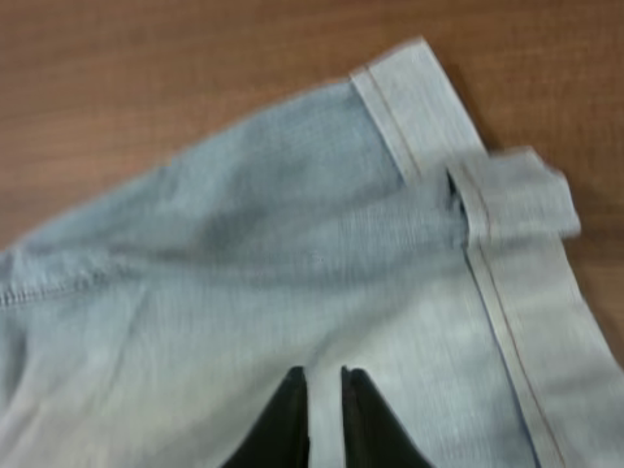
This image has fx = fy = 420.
**Question:** Compare the spot at (x=107, y=177) with the cuff at pixel (x=428, y=96): which one is closer to the camera?
**Answer:** cuff at pixel (x=428, y=96)

**Question:** Estimate the distance from the camera to the spot at (x=507, y=241). Measure in millimeters.
**Answer:** 161

**Question:** Is the spot at (x=195, y=150) more distant from the camera than 390 millimetres? Return a boolean.
**Answer:** false

**Question:** From where this photo was taken, how far away is the spot at (x=245, y=118)? Measure in millimeters.
**Answer:** 217

**Question:** Range to the spot at (x=520, y=147)? Measure in millimeters.
**Answer:** 171

**Question:** What is the direct line distance between the spot at (x=161, y=121) and the cuff at pixel (x=428, y=96)? Measure in millimeters.
**Answer:** 142

